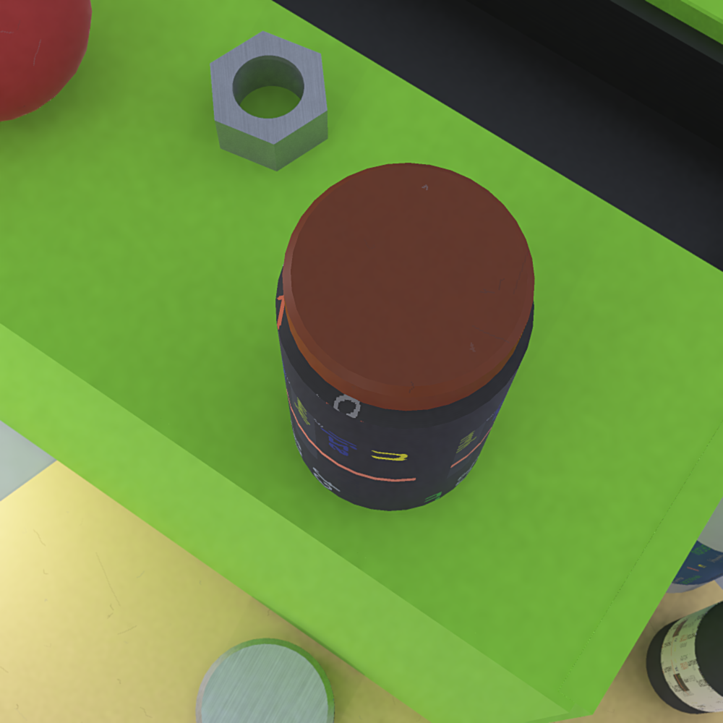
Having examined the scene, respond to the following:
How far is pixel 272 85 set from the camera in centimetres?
44.4

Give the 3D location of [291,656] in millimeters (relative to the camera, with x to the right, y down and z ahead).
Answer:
(-43, 182, 757)

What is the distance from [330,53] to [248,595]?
44.7 cm

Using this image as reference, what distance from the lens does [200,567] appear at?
808 mm

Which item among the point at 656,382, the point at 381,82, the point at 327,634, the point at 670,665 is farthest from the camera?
the point at 670,665

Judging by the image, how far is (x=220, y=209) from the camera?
42.9cm

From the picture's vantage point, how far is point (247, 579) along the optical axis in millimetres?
703

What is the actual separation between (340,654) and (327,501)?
389mm

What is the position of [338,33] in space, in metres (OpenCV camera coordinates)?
(-0.010, -0.145, 0.542)

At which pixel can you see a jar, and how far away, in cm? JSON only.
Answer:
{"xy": [401, 330], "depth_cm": 28.1}

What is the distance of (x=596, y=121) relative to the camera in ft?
1.74

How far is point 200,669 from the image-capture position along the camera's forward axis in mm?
788

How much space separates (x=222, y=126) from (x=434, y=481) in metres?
0.15

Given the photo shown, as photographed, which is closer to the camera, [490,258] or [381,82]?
[490,258]

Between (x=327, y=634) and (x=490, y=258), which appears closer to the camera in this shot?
(x=490, y=258)

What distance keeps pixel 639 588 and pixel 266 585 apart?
30.6 centimetres

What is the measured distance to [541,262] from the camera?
42.5 cm

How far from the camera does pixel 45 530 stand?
0.81 meters
